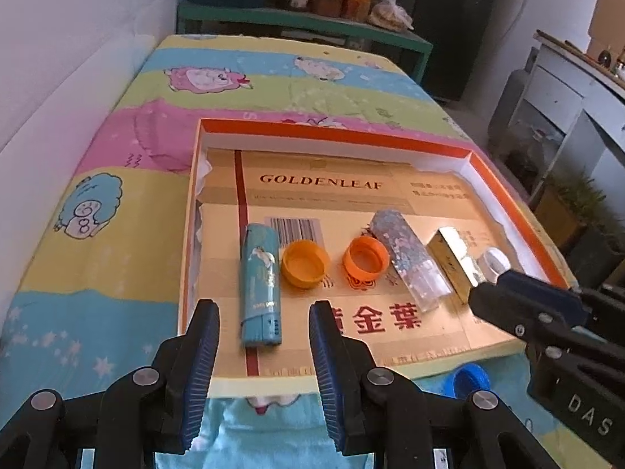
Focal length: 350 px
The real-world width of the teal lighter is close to 2.2 cm.
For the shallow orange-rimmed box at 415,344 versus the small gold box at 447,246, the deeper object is the small gold box.
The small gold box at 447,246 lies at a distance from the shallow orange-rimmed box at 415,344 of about 8.4 cm.
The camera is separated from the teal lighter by 18.1 cm.
